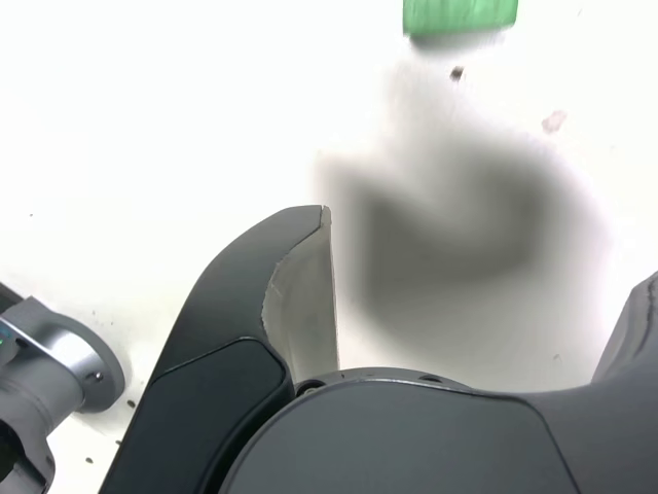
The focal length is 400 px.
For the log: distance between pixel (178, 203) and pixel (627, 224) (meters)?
0.250 m.
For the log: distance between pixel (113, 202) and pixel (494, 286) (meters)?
0.247 m.
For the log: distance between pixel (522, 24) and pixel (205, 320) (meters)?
0.179 m.
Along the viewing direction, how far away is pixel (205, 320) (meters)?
0.080 m.
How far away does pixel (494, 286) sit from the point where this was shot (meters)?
0.227 m.
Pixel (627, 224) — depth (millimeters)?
195 mm.
